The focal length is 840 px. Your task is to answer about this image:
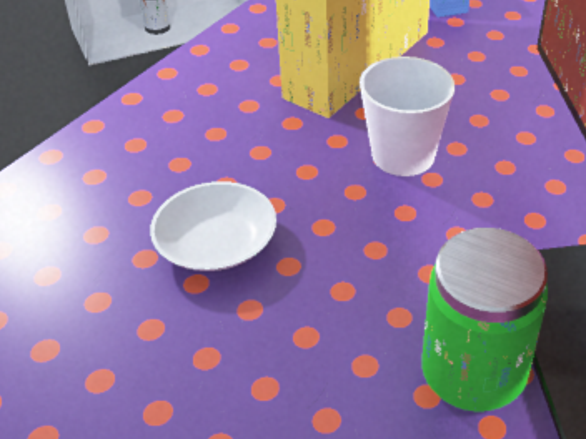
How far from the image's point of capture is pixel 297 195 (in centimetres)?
75.8

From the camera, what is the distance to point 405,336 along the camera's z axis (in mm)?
642

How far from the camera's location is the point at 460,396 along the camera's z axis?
0.579 metres

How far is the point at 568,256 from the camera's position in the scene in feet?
2.214

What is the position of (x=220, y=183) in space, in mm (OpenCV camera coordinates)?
(-60, -31, 741)

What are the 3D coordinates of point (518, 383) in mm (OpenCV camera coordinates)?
(157, 115, 575)

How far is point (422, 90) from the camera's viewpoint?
30.37 inches

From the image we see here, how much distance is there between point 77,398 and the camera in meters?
0.625

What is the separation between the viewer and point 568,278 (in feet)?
2.161

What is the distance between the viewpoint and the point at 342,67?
0.811 metres
